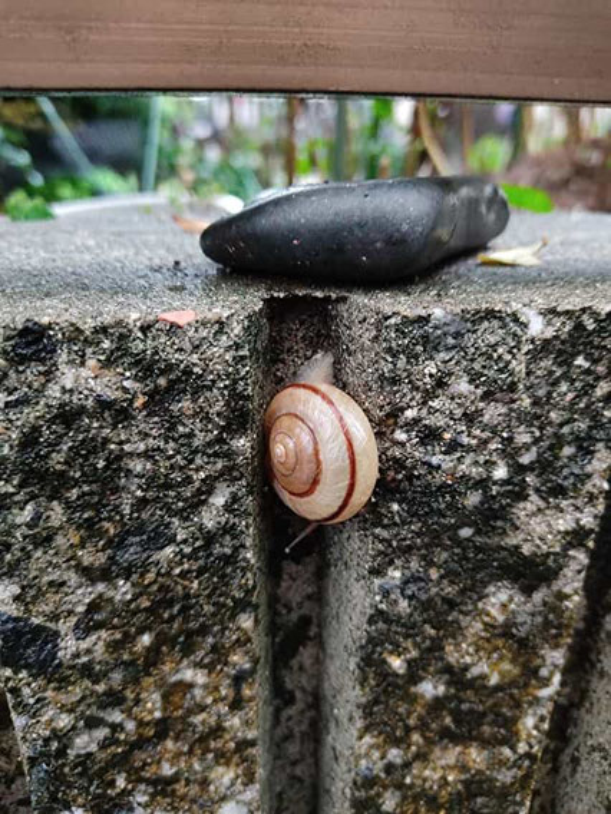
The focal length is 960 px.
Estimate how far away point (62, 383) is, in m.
0.204
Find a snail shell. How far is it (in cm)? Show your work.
Location: (320, 452)
Edge pixels: (300, 381), (340, 522)
Span in the image = √((340 - 300)² + (522 - 381)²) = 147 px
Actual span ≈ 3.3 cm
Distance = focal length · actual span / span in the image = 960 · 3.3 / 147 = 21.6 cm
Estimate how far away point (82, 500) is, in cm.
21.0
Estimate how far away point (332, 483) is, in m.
0.215
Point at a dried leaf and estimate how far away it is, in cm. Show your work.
Location: (514, 255)
Edge pixels: (478, 260), (547, 244)
Span in the image = √((547 - 478)² + (260 - 244)²) = 71 px
Actual span ≈ 2.0 cm
Distance = focal length · actual span / span in the image = 960 · 2.0 / 71 = 27.0 cm
